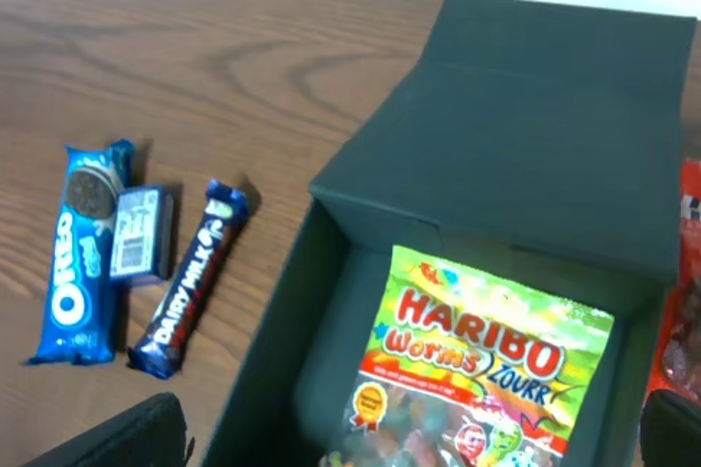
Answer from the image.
(1) Which way along the image's horizontal axis does the blue rectangular packet near (81, 300) need to go to meet the box near (504, 172)? Reply with left or right.
Solution: Right.
(2) Which horizontal direction does the box near (504, 172) take toward the dark blue packet near (157, 353) in this image, right or left?
Solution: Left.
(3) Which way in the image, up or down, should the robot move the blue rectangular packet near (81, 300) to put it at the box near (504, 172)?
Solution: Up.
(4) Tell me whether the dark blue packet near (157, 353) needs to go down or up in the image to reach the box near (504, 172).
Solution: Up.
